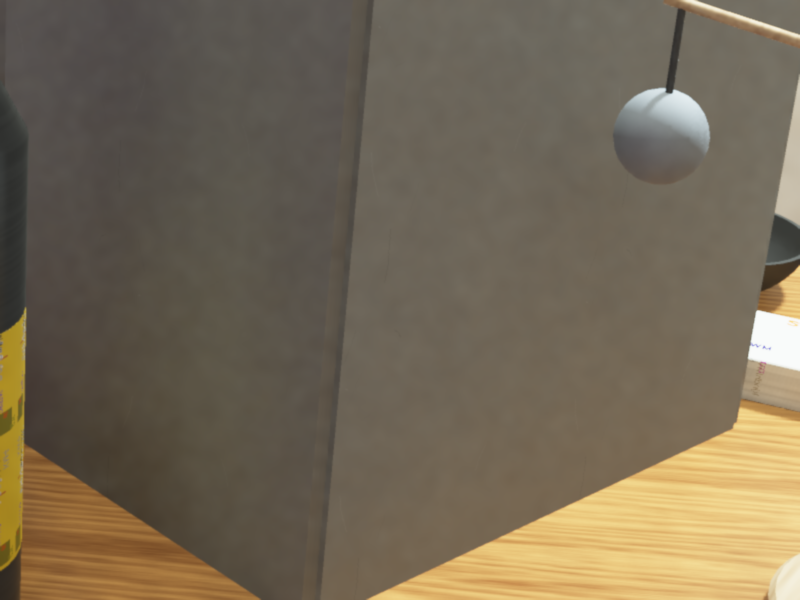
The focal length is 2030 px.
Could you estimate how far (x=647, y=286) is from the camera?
1042 millimetres

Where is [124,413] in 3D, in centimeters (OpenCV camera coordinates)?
(-13.6, 5.6, 99.7)

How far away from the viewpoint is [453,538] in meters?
0.996

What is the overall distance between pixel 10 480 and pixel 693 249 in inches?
15.26

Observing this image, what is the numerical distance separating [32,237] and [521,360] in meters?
0.253

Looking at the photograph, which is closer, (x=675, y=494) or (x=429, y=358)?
(x=429, y=358)

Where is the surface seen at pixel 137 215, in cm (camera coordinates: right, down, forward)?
(-12.3, -4.0, 95.1)

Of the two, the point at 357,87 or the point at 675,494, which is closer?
the point at 357,87

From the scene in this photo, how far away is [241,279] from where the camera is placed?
0.907 m

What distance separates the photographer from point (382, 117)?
2.781 feet

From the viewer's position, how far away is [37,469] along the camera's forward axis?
104.5 cm

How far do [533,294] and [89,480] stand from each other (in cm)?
24.9

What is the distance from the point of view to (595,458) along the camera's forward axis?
1065 mm

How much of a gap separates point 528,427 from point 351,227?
195 millimetres

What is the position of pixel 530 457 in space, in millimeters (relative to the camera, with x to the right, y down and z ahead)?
(66, 79, 1020)

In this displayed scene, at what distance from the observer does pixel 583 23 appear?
924 millimetres

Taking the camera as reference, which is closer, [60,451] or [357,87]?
[357,87]

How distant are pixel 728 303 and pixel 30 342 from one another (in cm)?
37.6

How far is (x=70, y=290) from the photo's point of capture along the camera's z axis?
1.005m

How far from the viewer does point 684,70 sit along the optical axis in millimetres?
997

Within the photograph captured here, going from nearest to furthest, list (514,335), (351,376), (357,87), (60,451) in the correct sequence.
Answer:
(357,87), (351,376), (514,335), (60,451)

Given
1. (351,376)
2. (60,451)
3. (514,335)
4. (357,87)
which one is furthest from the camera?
(60,451)

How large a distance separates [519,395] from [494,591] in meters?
0.096
